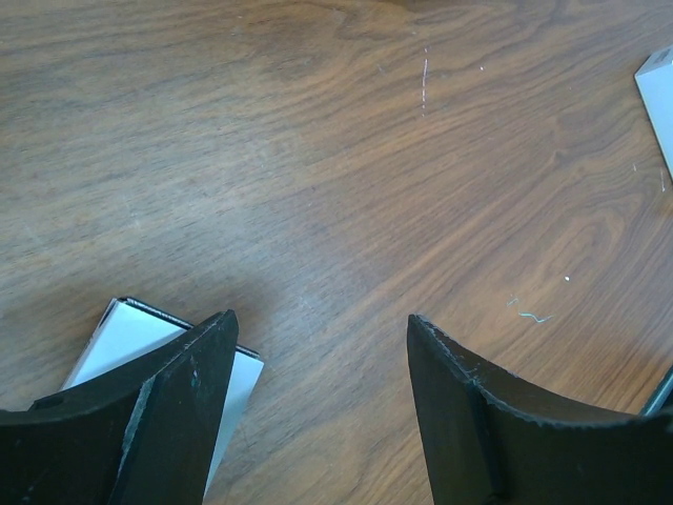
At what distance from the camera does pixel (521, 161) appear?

Its depth is about 30.2 centimetres.

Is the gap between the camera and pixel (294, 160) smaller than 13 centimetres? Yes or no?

no

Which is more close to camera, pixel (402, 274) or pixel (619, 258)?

Pixel (402, 274) is the nearer one.

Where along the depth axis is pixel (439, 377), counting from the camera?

10.2 centimetres, roughly.

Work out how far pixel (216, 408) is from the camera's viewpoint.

Close to 12.4 centimetres.

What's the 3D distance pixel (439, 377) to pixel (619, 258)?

My estimate is 35.6 centimetres.

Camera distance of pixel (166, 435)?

8.9 centimetres.

